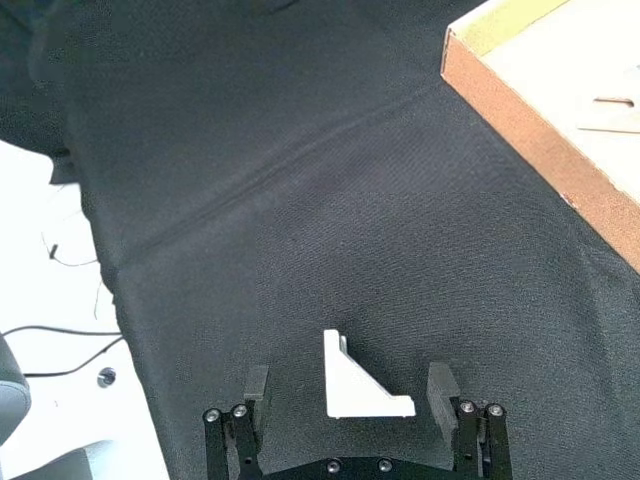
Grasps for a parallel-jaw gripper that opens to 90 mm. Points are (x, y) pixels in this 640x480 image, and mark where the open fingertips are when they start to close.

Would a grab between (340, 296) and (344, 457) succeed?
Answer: Yes

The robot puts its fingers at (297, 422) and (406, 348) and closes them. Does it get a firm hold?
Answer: Yes

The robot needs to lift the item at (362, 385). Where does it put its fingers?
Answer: [[315, 334], [406, 435]]

